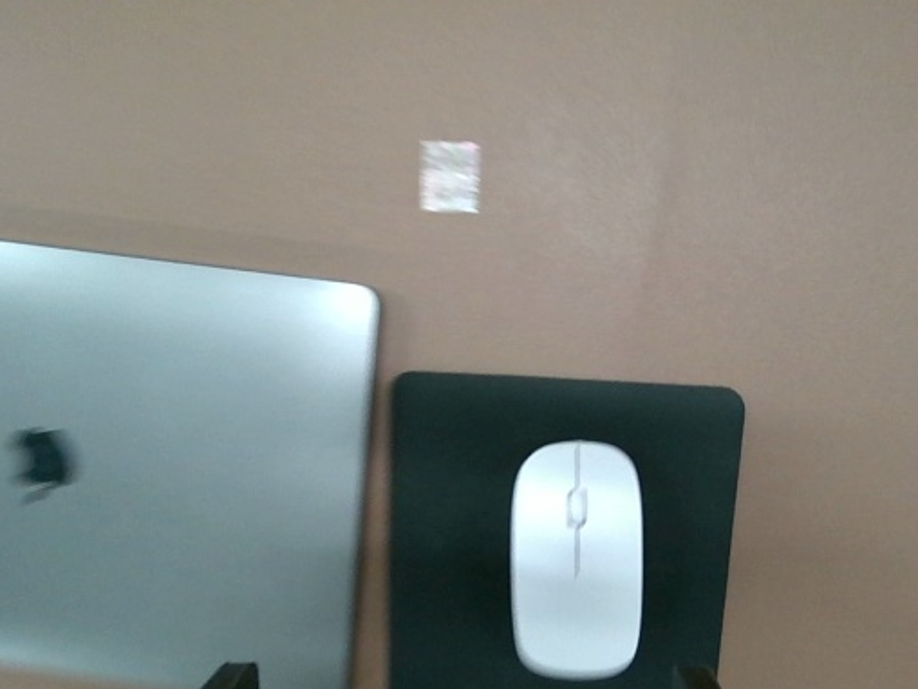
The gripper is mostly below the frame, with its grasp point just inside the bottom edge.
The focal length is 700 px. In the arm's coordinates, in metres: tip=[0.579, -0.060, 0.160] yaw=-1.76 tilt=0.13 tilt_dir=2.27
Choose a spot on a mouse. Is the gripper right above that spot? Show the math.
Mouse: at (575, 507)
Going straight down, the gripper lands at: (518, 486)
Offset right in the picture: about 0.026 m
Offset up in the picture: about -0.009 m
Picture right, in the arm's axes = (cos(yaw), sin(yaw)) = (cos(-1.76), sin(-1.76)) = (-0.188, -0.982)
Picture up, in the arm's axes = (-sin(yaw), cos(yaw)) = (0.982, -0.188)
Move = offset right * picture right + offset up * picture up = 0.026 * (-0.188, -0.982) + (-0.009) * (0.982, -0.188) = (-0.014, -0.024) m
Target = tip + move = (0.579, -0.060) + (-0.014, -0.024) = (0.565, -0.084) m
Length of the move = sqrt((-0.014)^2 + (-0.024)^2) = 0.028 m
Lined up (within 0.02 m)? 0.028 >= 0.02, so no
